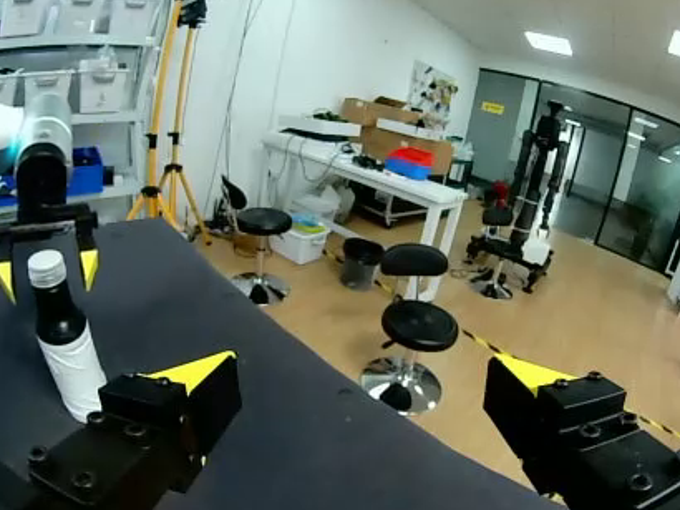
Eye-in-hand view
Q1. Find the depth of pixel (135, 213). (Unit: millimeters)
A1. 1753 mm.

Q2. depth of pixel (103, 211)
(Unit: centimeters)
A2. Its depth is about 186.0 cm.

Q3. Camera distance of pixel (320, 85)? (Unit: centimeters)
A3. The depth is 297.8 cm.

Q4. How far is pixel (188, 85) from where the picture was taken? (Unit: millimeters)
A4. 2098 mm.

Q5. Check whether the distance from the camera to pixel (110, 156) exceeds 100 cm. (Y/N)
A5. Y.

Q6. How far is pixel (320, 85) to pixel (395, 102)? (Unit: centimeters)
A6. approx 99.1 cm

